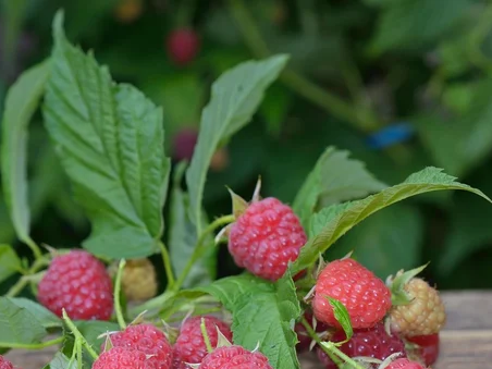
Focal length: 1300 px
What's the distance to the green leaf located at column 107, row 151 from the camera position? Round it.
35 centimetres
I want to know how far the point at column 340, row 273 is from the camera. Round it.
30 centimetres
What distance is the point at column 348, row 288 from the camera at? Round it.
30 centimetres
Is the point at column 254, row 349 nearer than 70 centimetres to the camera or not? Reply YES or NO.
YES
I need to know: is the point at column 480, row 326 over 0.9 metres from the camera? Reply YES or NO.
NO
